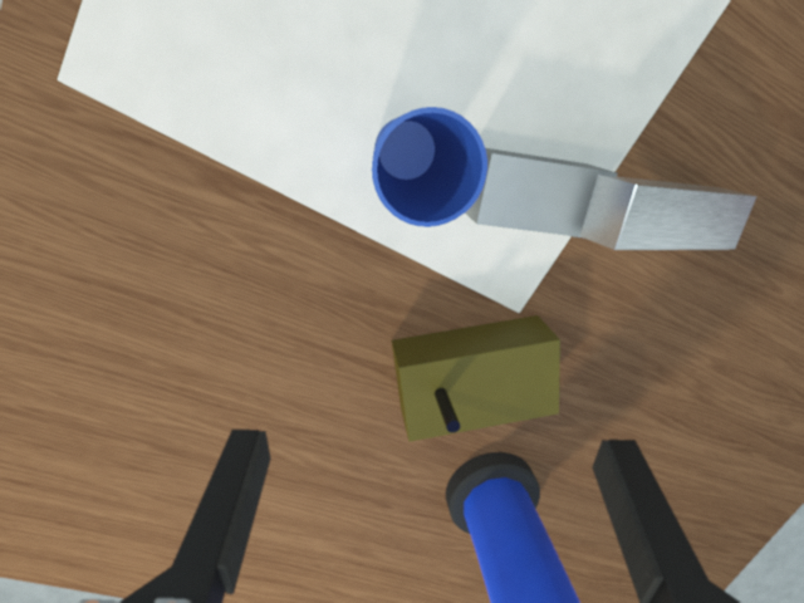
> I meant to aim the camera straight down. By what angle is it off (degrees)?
25
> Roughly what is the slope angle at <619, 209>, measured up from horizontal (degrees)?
69
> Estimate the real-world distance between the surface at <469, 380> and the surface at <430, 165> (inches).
6.5
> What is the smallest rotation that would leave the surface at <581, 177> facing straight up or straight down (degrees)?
0
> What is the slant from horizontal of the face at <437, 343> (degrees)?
90
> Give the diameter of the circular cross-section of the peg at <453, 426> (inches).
0.4
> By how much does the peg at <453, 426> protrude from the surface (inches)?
1.7
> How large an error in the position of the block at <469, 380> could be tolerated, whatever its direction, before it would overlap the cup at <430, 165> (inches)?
4.8
